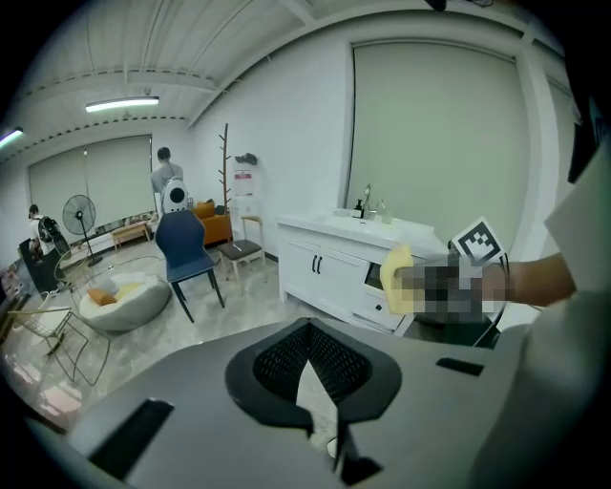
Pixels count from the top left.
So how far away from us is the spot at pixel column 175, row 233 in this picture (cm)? It's 100.5 cm away.
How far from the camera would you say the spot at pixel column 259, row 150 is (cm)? 153.3 cm from the camera.
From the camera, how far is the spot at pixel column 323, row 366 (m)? 0.083 m.
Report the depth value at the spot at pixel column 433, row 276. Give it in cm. Somewhere near 19.8 cm.
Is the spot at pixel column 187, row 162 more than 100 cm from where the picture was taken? yes
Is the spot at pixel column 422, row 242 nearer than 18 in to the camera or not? no
